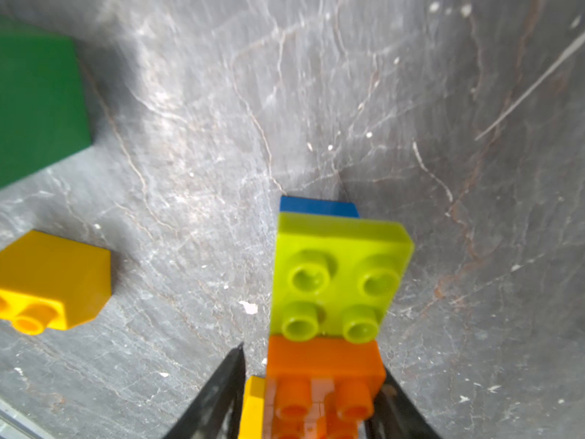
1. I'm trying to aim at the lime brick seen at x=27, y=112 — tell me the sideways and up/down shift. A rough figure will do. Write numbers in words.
Three inches to the left, three inches up.
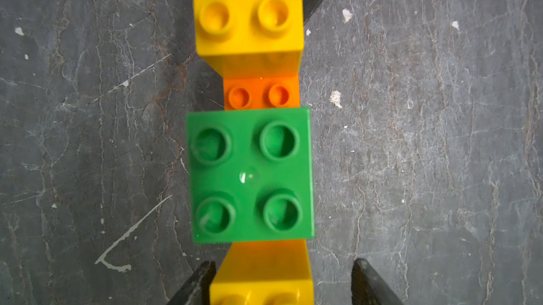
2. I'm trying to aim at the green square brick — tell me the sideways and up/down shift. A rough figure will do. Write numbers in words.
Zero inches to the left, two inches up.
